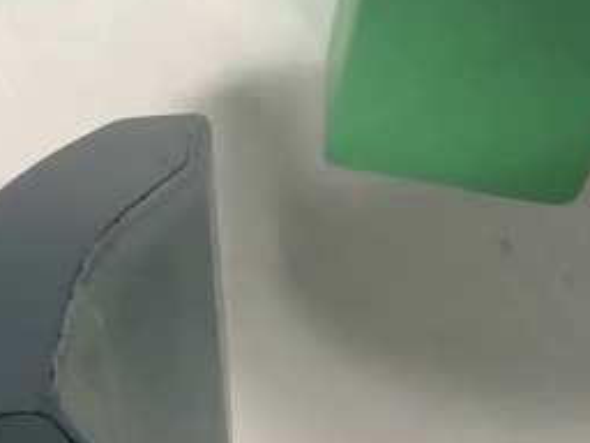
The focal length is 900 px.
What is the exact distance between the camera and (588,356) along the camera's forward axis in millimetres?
213

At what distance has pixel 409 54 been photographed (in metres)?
0.128

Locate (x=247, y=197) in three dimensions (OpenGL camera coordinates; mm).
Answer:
(-10, 5, -193)

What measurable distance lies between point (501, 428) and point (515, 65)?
4.92 inches

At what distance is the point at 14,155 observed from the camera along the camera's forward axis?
7.46 inches

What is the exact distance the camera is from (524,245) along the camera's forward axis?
0.196 m

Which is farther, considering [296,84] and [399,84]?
[296,84]

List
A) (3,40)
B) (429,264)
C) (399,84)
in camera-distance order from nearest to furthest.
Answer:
(399,84) → (3,40) → (429,264)

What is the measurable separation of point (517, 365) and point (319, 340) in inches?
1.82

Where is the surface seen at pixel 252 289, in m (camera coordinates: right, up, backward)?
(-0.010, -0.016, -0.207)

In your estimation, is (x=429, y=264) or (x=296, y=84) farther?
(x=429, y=264)

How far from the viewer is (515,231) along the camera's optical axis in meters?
0.195

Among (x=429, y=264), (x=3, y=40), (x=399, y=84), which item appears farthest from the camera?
(x=429, y=264)

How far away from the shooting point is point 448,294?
8.07 inches

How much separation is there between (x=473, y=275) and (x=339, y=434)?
60 millimetres

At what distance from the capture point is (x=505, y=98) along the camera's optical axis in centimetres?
13.1

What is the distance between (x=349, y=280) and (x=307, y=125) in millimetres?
40

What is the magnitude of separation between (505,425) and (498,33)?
0.425 ft

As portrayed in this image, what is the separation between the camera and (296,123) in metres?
0.182

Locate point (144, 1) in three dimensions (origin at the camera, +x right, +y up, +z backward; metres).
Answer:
(-0.029, 0.042, -0.168)

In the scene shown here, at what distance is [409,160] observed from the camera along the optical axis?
5.41 inches
